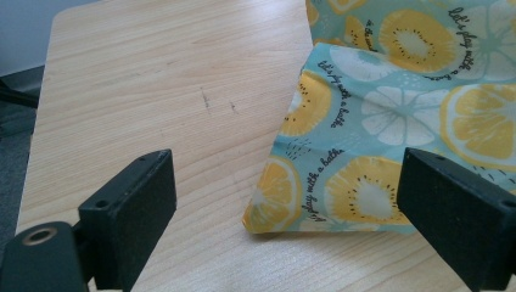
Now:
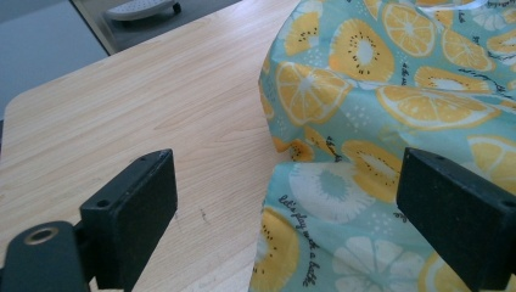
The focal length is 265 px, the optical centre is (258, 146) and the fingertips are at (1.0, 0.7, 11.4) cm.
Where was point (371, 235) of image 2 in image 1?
[400, 86]
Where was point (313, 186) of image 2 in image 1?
[351, 56]
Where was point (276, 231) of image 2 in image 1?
[312, 88]
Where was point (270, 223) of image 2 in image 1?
[307, 82]
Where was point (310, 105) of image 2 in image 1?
out of view
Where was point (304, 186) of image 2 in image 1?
[343, 55]
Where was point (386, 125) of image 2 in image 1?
out of view
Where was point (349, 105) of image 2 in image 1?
out of view
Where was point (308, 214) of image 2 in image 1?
[343, 75]
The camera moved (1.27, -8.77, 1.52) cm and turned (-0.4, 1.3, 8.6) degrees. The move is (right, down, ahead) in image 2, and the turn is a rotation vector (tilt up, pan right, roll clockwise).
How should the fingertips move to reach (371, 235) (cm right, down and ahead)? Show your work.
In image 1: (400, 86)
Lens distortion: small
Corrected for the turn = (400, 86) rotated by (0.4, -1.3, -8.6) degrees = (382, 65)
Disparity in y = 65 - 235 = -170 px
Pixels from centre = 65 - 146 = -81 px
Depth = (focal length * move down - pixels from centre * move ahead) / disparity = (265 * (-8.77) - (-81) * 1.52) / (-170) = (-2324.05 - (-123.12)) / (-170) = -2200.93 / (-170) = 12.9 cm
Right of the camera = (x - centre x) * depth / focal length = (371 - 258) * 12.9 / 265 = 5.5 cm
Down from the camera = (y - centre y) * depth / focal length = (235 - 146) * 12.9 / 265 = 4.3 cm
Offset = (right, down, depth) - fingertips = (5.5, 4.3, 12.9) - (1.0, 0.7, 11.4) = (4.5, 3.6, 1.5) cm
If I closed now, would that point be between the fingertips? no
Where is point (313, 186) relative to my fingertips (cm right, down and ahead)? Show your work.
In image 1: (351, 56)
Lens distortion: small
Corrected for the turn = (351, 56) rotated by (0.4, -1.3, -8.6) degrees = (330, 42)
Disparity in y = 42 - 186 = -144 px
Pixels from centre = 42 - 146 = -104 px
Depth = (focal length * move down - pixels from centre * move ahead) / disparity = (265 * (-8.77) - (-104) * 1.52) / (-144) = (-2324.05 - (-158.08)) / (-144) = -2165.97 / (-144) = 15.0 cm
Right of the camera = (x - centre x) * depth / focal length = (313 - 258) * 15.0 / 265 = 3.1 cm
Down from the camera = (y - centre y) * depth / focal length = (186 - 146) * 15.0 / 265 = 2.3 cm
Offset = (right, down, depth) - fingertips = (3.1, 2.3, 15.0) - (1.0, 0.7, 11.4) = (2.1, 1.6, 3.6) cm
If I closed now, would that point be between the fingertips? no
